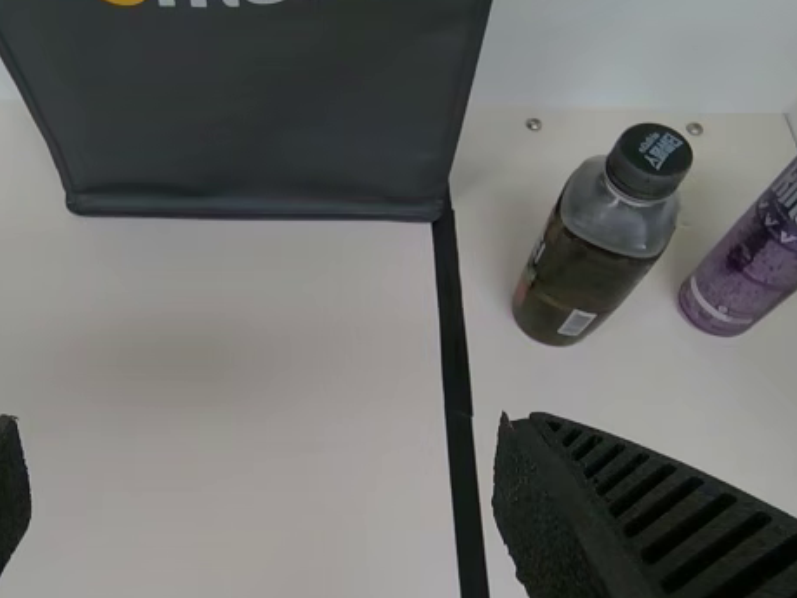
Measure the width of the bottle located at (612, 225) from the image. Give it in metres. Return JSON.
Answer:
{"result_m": 0.064}
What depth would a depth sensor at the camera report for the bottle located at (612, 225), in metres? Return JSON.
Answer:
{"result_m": 0.383}
